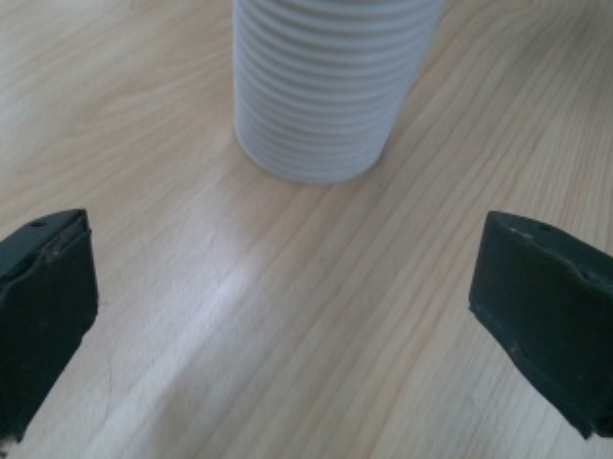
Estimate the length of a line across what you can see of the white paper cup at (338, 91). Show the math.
Physical size ≈ 6.6 cm
Endpoints: (235, 91), (407, 91)
Size in pixels = 407 − 235 = 172 px
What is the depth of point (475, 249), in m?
0.174
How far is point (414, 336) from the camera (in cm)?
15.5
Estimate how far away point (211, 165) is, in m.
0.192
